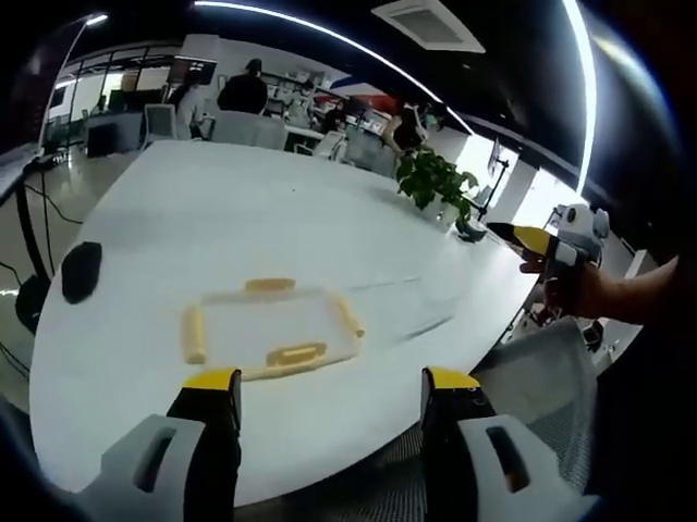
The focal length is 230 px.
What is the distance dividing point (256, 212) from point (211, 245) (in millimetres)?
155

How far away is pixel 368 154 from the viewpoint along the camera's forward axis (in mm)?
3214

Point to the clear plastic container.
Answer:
[270,332]

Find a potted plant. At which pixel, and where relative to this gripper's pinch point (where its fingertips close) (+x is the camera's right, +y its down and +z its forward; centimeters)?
(436,179), offset (37.2, -37.6, 68.4)

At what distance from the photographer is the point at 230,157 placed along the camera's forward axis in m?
0.726

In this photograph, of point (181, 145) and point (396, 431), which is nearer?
point (396, 431)

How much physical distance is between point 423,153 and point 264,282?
0.906 m

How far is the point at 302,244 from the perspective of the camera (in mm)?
408

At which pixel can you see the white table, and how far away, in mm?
(218,218), 377 mm

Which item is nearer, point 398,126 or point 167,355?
point 167,355

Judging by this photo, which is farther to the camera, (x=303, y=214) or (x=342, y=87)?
(x=342, y=87)

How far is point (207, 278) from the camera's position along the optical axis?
0.850ft

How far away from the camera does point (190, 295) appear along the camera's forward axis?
228mm

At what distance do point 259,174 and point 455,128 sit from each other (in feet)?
22.767

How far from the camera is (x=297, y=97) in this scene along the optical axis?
3.967 meters

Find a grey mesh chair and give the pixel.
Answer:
[534, 370]

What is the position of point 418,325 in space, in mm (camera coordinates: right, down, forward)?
(121, 99, 341)

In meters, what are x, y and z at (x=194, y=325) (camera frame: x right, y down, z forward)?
(-0.155, 0.066, 0.200)

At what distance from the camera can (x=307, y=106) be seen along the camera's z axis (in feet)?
13.068

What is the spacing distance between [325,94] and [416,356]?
6140 millimetres

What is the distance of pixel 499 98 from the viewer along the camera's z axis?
3002 mm
